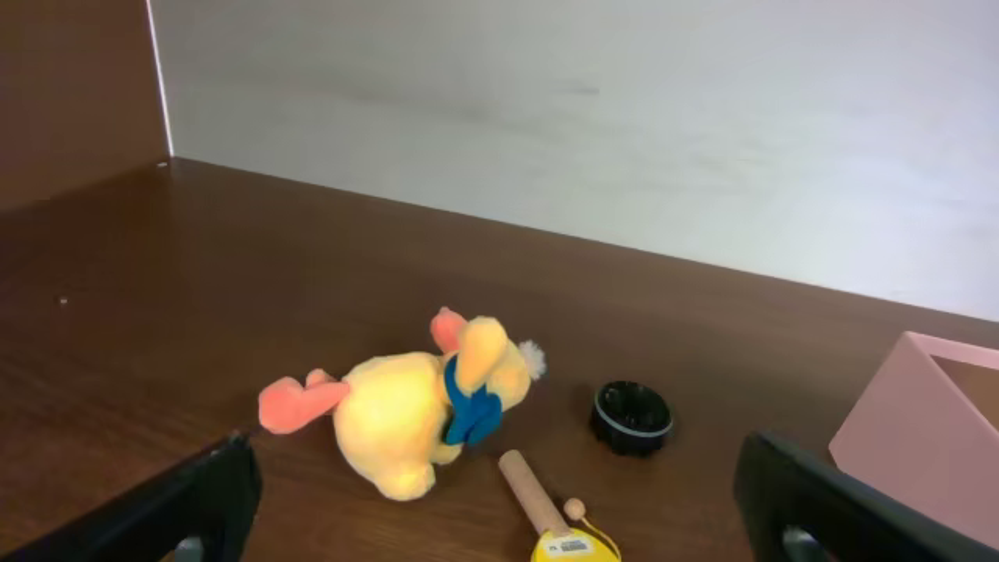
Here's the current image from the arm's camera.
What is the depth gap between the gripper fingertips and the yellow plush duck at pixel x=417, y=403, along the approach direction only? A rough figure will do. Close to 140 mm.
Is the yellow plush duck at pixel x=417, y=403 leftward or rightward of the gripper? Left.
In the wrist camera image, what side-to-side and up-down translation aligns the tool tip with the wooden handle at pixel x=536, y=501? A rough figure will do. 19 mm right and 157 mm down should do it.
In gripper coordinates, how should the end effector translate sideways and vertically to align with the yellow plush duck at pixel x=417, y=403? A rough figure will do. The sideways and vertical offset from the gripper's axis to the yellow plush duck at pixel x=417, y=403 is 44 mm left and 102 mm down.
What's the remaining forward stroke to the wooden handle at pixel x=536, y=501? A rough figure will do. Something like 124 mm.
